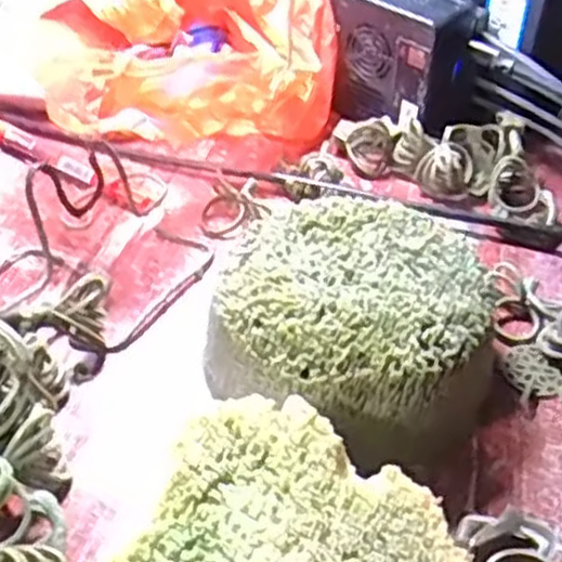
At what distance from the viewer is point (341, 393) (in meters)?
0.269

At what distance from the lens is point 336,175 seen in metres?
0.414

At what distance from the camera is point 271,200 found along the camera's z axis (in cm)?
40.6

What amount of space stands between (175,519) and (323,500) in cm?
4.1

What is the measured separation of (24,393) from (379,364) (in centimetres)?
12.2

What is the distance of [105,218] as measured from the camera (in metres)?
0.395

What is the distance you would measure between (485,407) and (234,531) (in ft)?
0.414

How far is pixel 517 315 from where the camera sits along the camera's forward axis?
344 mm

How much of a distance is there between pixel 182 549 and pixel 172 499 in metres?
0.016

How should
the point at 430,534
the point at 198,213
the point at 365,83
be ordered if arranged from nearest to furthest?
the point at 430,534, the point at 198,213, the point at 365,83

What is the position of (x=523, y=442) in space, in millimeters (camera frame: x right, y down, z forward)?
(90, 60, 296)

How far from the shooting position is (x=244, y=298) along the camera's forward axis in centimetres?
29.0

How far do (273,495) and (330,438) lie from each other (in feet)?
0.093

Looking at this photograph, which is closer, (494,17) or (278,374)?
(278,374)

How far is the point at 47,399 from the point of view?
29.0 centimetres

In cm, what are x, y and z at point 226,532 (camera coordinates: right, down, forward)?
(-1.5, 6.9, 22.2)

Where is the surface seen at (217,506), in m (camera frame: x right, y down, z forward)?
(-0.018, 0.063, 0.228)

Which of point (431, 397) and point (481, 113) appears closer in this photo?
point (431, 397)

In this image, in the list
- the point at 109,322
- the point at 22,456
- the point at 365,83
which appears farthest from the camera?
the point at 365,83

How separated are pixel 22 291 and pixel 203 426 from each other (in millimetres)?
139

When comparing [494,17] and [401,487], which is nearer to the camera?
[401,487]

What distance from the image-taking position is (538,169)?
0.434 metres

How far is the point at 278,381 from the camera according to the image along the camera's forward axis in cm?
27.4
